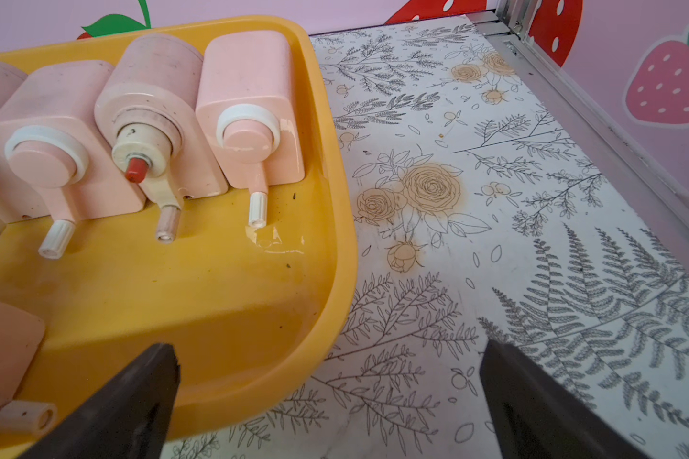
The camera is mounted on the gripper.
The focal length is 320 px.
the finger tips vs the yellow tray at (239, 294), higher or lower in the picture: lower
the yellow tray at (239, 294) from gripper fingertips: 0.11 m
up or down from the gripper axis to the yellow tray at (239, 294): down
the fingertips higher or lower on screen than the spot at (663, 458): higher
